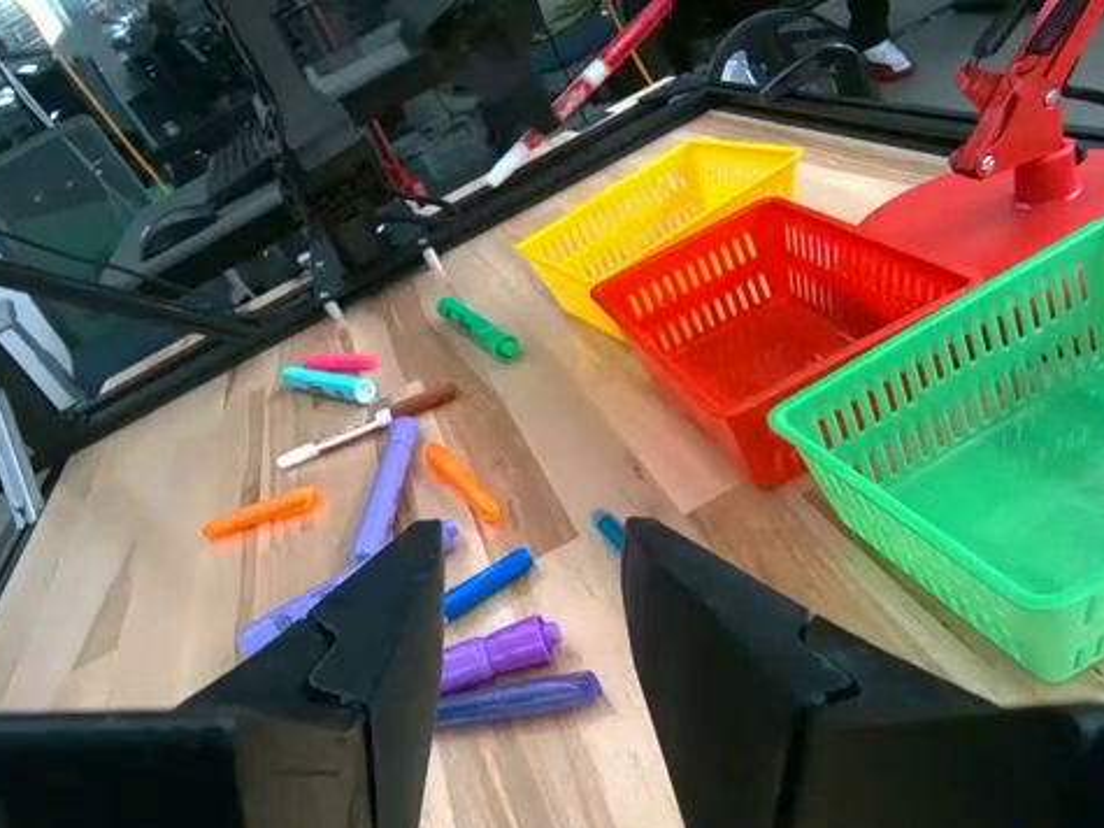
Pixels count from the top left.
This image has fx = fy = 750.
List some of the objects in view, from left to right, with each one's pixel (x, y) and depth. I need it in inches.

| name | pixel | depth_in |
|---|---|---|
| orange marker | [298, 501] | 18.5 |
| teal marker | [340, 387] | 22.2 |
| pink marker | [345, 363] | 24.0 |
| purple marker | [375, 526] | 15.8 |
| brown marker | [438, 396] | 19.8 |
| orange marker | [445, 464] | 16.9 |
| blue marker | [498, 575] | 13.3 |
| green marker | [503, 345] | 20.3 |
| purple marker | [510, 701] | 11.1 |
| purple marker | [526, 643] | 11.6 |
| yellow plastic basket | [693, 184] | 20.8 |
| red plastic basket | [735, 317] | 16.6 |

